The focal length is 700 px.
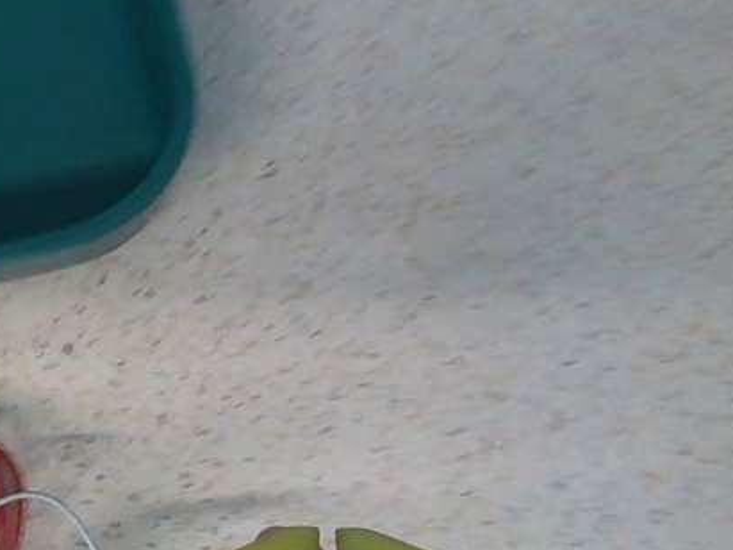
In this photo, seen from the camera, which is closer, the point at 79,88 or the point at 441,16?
the point at 79,88

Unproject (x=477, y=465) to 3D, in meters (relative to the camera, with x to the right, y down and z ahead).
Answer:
(0.043, 0.074, 0.271)

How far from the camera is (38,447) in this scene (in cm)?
23.3

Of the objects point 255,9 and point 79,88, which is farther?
point 255,9

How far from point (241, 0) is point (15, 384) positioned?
17.8 cm

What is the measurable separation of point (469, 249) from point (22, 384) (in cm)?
18.0

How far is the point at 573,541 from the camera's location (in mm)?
274

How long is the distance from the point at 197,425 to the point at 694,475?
0.670 feet

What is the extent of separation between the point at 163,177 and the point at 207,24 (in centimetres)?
11.5

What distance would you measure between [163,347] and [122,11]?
0.133 metres

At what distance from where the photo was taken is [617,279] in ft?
1.005

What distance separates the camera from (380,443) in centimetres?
26.4

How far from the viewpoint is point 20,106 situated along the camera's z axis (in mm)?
256

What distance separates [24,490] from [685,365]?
0.875 ft

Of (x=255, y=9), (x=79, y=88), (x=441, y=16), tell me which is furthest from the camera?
(x=441, y=16)

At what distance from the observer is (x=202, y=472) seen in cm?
24.5

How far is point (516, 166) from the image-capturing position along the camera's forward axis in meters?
0.307

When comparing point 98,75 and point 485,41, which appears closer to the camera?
point 98,75

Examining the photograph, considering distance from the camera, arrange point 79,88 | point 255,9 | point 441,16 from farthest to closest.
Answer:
1. point 441,16
2. point 255,9
3. point 79,88

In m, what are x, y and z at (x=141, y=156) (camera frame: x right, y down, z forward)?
(-0.085, -0.045, 0.261)

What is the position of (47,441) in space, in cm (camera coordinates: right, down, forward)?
(-11.2, 5.8, 23.4)

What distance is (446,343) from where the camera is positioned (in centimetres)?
28.0

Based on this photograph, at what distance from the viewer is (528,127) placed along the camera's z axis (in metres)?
0.313
